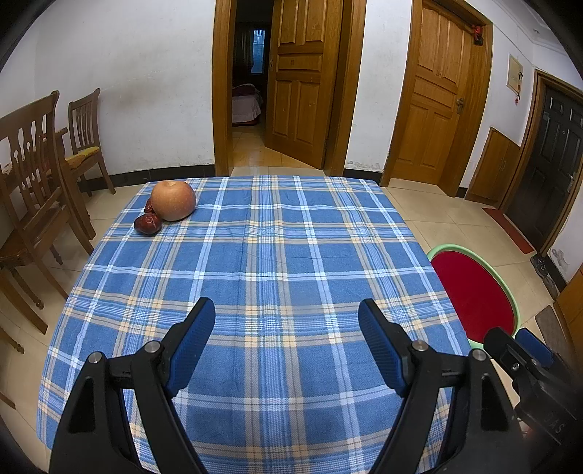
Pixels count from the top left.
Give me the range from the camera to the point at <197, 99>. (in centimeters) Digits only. 120.8
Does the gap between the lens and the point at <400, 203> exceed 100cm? Yes.
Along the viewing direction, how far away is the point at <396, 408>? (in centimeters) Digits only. 15.2
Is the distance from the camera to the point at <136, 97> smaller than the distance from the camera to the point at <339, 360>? No.
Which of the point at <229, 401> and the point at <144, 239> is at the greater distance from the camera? point at <144, 239>
